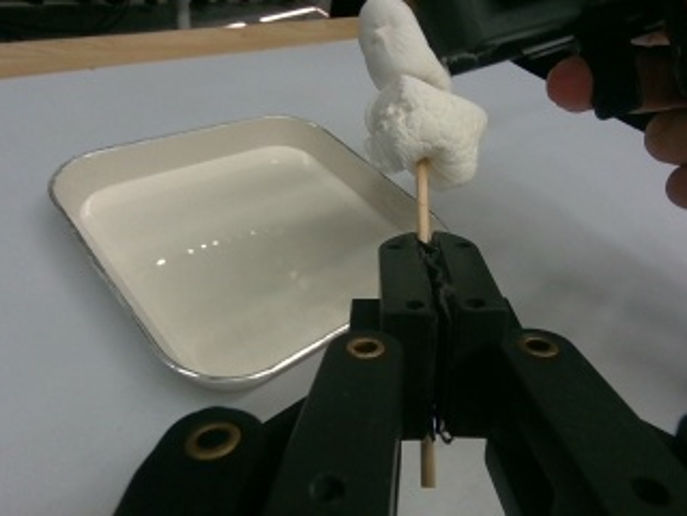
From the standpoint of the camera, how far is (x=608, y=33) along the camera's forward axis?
0.488ft

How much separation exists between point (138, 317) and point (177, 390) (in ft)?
0.099

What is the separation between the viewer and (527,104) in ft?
1.409

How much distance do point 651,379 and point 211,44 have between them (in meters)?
0.432

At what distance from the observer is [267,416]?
174mm

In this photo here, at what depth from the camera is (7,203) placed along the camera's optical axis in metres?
0.229

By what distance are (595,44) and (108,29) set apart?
2.042 metres

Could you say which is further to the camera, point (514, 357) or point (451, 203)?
point (451, 203)

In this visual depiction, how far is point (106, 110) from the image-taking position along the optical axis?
0.978 ft

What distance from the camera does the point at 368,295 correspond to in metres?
0.220

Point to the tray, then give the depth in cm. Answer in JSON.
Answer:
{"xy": [140, 216], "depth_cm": 23.5}

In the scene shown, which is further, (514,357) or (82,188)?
(82,188)

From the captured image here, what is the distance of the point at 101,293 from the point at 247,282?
2.32 inches

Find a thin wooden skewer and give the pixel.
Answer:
[421,203]

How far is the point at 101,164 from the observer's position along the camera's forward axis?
0.238 m

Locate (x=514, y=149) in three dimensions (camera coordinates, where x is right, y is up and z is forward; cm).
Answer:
(13.6, 8.6, 35.9)

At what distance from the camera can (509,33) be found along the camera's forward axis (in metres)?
0.103

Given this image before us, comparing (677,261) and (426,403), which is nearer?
(426,403)

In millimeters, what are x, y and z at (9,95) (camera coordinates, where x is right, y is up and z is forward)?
(-197, 96, 291)
